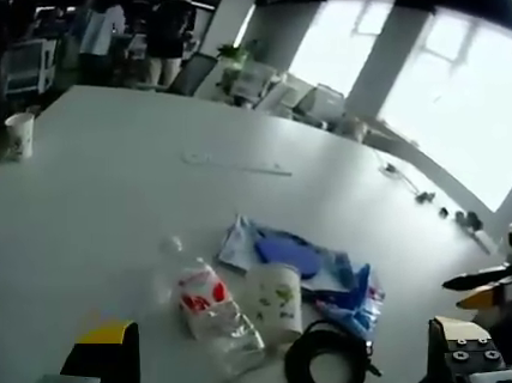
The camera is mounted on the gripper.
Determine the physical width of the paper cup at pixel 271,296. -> 0.062 metres
